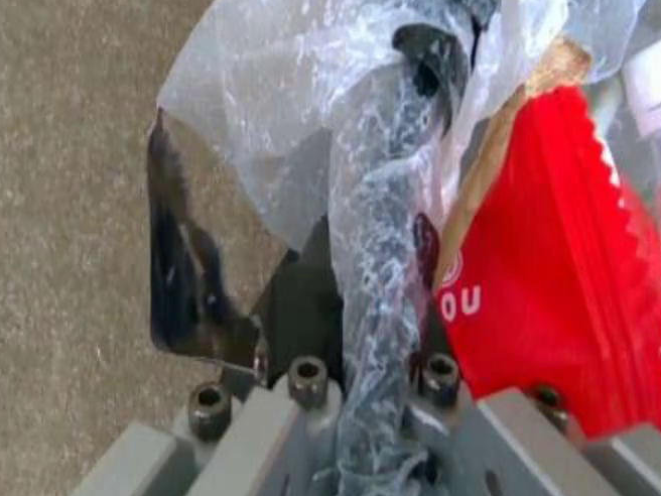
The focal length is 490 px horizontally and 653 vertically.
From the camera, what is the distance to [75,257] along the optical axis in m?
0.300

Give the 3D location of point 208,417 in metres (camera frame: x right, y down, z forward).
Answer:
(-0.023, 0.024, 0.091)

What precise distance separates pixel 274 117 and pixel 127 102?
24.2 cm

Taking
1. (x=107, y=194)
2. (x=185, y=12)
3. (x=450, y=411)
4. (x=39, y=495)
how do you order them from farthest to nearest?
(x=185, y=12), (x=107, y=194), (x=39, y=495), (x=450, y=411)

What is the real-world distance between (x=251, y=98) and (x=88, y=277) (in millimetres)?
219

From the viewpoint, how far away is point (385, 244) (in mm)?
107

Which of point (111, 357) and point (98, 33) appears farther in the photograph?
point (98, 33)

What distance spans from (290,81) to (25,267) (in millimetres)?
246

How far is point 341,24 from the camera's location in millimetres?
122

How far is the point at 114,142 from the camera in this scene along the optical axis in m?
0.323

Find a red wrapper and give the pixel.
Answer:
(565, 267)

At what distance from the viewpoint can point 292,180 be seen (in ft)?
0.448

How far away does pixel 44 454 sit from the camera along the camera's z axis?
27.4 cm

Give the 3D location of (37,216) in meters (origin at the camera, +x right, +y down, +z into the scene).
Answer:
(-0.186, -0.015, 0.297)

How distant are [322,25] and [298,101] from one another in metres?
0.015

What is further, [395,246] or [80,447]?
[80,447]

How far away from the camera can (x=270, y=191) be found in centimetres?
14.1

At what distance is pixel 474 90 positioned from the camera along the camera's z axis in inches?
4.96
